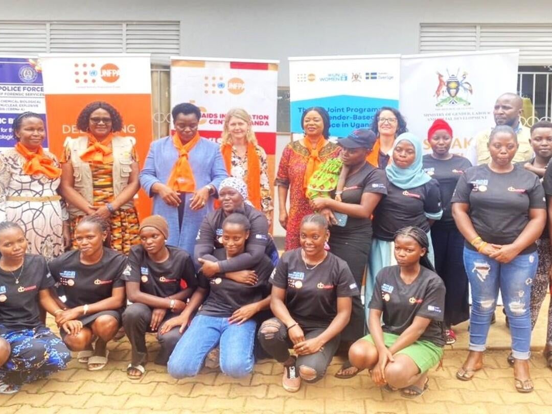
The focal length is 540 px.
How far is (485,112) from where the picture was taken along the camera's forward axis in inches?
202

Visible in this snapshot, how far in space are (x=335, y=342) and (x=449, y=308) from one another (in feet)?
3.65

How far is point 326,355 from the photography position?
3.41m

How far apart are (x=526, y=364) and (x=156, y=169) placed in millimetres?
3111

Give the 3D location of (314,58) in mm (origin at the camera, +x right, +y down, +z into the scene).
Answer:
(374, -1453, 5298)

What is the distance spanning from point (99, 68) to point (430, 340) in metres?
4.01

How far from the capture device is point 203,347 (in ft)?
11.5

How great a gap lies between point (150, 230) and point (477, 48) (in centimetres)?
566

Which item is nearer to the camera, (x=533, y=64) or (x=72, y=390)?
(x=72, y=390)

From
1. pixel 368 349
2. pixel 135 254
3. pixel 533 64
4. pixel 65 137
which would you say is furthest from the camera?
pixel 533 64

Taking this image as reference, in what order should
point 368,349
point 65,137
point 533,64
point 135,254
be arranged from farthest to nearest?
point 533,64, point 65,137, point 135,254, point 368,349

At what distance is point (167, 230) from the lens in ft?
13.1

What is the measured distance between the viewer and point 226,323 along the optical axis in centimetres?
369

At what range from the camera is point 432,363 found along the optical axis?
327 centimetres

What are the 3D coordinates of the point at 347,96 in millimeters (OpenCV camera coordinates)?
(700, -1076, 5253)

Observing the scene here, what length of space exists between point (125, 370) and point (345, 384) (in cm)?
150

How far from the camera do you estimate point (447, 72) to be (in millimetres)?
5197

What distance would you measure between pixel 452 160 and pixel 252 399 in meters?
2.26

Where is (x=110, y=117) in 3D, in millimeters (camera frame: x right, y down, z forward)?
(-1338, -725, 4443)

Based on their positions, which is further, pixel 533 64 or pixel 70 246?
pixel 533 64

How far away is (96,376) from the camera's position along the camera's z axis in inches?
144

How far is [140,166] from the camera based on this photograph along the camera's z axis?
5.77 metres

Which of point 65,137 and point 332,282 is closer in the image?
point 332,282
